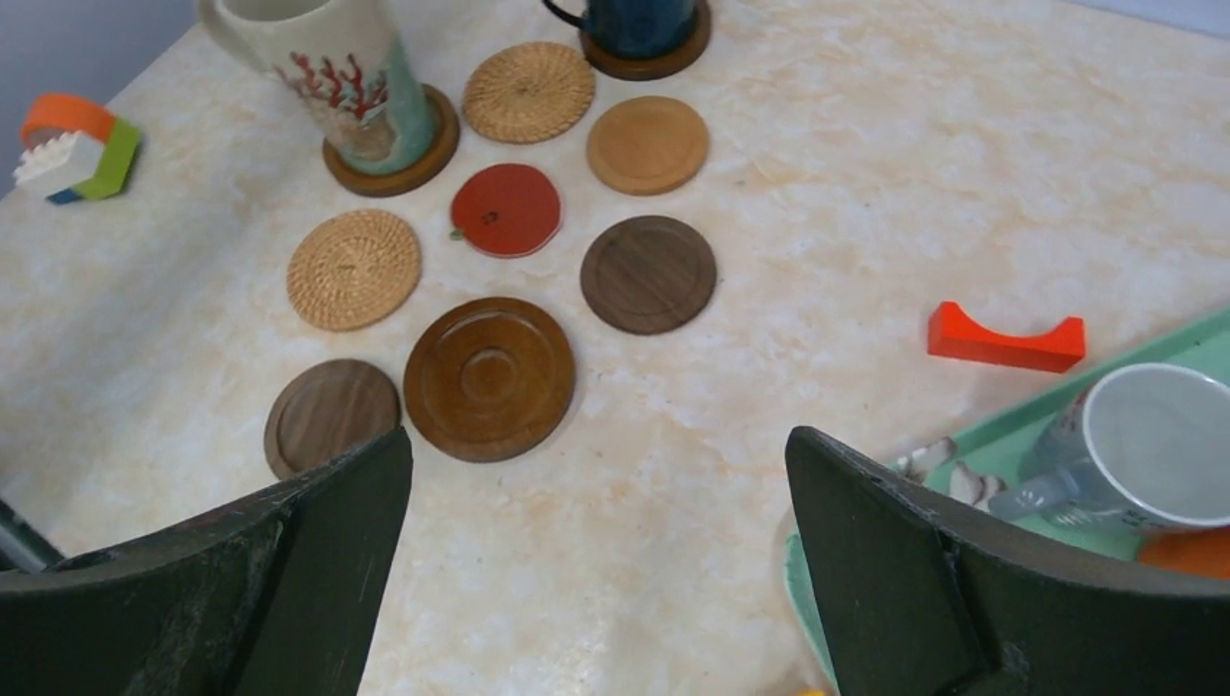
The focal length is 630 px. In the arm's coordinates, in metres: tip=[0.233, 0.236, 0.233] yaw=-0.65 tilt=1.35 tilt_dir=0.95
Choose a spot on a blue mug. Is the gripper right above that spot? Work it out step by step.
Blue mug: at (638, 29)
Where the gripper would land: (652, 575)
Gap right in the picture ~ 0.002 m
Gap up in the picture ~ 0.384 m
Picture right, in the arm's axes = (cos(yaw), sin(yaw)) = (cos(-0.65), sin(-0.65)) = (0.796, -0.605)
Picture up, in the arm's axes = (-sin(yaw), cos(yaw)) = (0.605, 0.796)
Move = gap right * picture right + gap up * picture up = 0.002 * (0.796, -0.605) + 0.384 * (0.605, 0.796) = (0.234, 0.304) m
New position = tip + move = (0.233, 0.236) + (0.234, 0.304) = (0.467, 0.540) m
Length of the move = sqrt(0.234**2 + 0.304**2) = 0.384 m
Lined up (within 0.02 m)? 0.384 >= 0.02, so no
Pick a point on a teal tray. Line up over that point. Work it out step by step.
Teal tray: at (988, 445)
Where the gripper would land: (652, 575)
Gap right in the picture ~ 0.190 m
Gap up in the picture ~ 0.064 m
Picture right, in the arm's axes = (cos(yaw), sin(yaw)) = (cos(-0.65), sin(-0.65)) = (0.796, -0.605)
Picture up, in the arm's axes = (-sin(yaw), cos(yaw)) = (0.605, 0.796)
Move = gap right * picture right + gap up * picture up = 0.190 * (0.796, -0.605) + 0.064 * (0.605, 0.796) = (0.190, -0.064) m
New position = tip + move = (0.233, 0.236) + (0.190, -0.064) = (0.423, 0.172) m
Length of the move = sqrt(0.190**2 + (-0.064)**2) = 0.200 m
Lined up before moving (within 0.02 m)? 0.200 >= 0.02, so no
